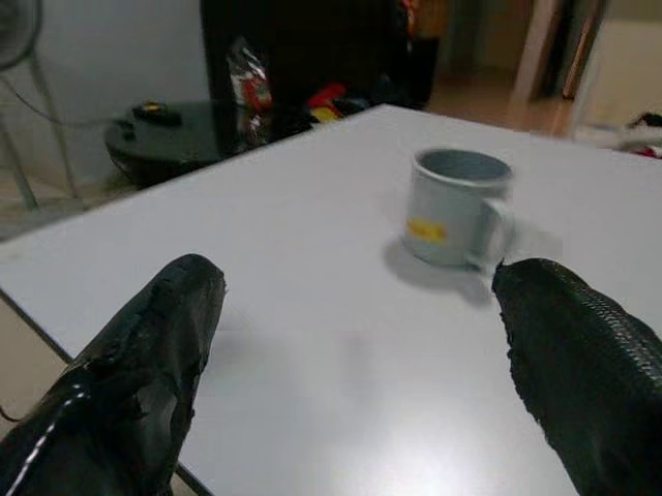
need width of the mug at (458, 212)

The mug at (458, 212): about 0.073 meters.

Estimate depth: the mug at (458, 212).

Its depth is about 0.299 meters.

